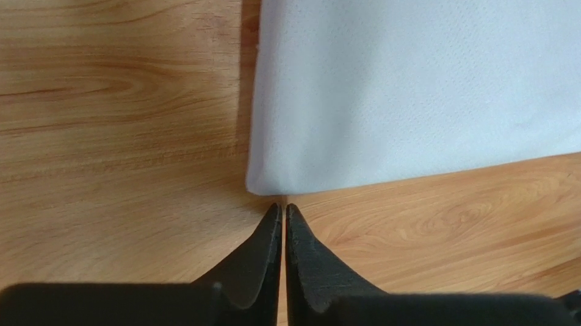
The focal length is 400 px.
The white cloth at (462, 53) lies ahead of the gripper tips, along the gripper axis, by 2.8 cm.
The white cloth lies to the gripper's right.
